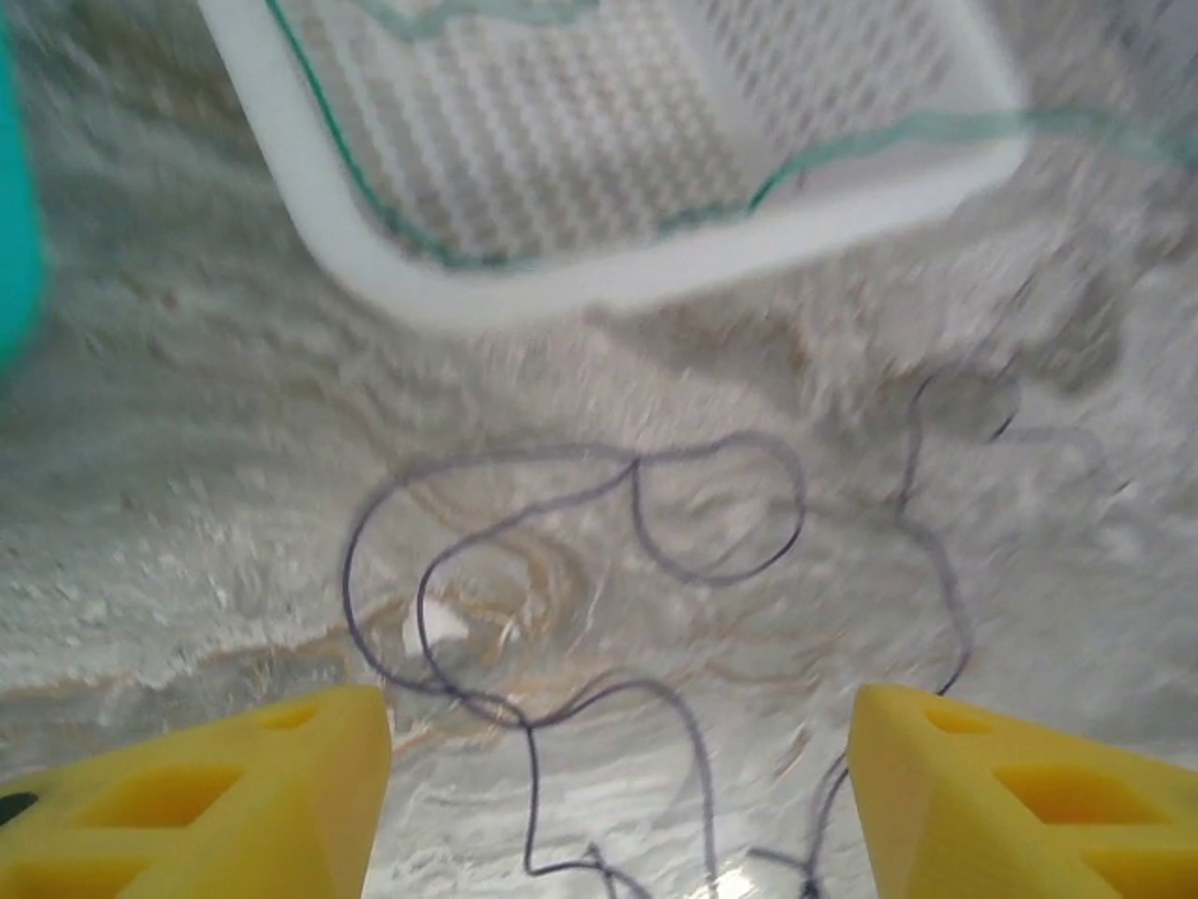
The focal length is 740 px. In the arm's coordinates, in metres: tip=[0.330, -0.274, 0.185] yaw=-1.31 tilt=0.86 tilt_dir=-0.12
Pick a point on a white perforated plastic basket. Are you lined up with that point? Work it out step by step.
White perforated plastic basket: at (493, 169)
Where the gripper would land if lowered straight down: (420, 713)
Gap right in the picture ≈ 0.010 m
Gap up in the picture ≈ 0.204 m
Picture right, in the arm's axes = (cos(yaw), sin(yaw)) = (cos(-1.31), sin(-1.31)) = (0.258, -0.966)
Picture up, in the arm's axes = (-sin(yaw), cos(yaw)) = (0.966, 0.258)
Move = gap right · picture right + gap up · picture up = 0.010 · (0.258, -0.966) + 0.204 · (0.966, 0.258) = (0.200, 0.043) m
New position = tip + move = (0.330, -0.274) + (0.200, 0.043) = (0.530, -0.231) m
Distance to move = √(0.200² + 0.043²) = 0.205 m
Lined up (within 0.02 m)? 0.205 ≥ 0.02, so no
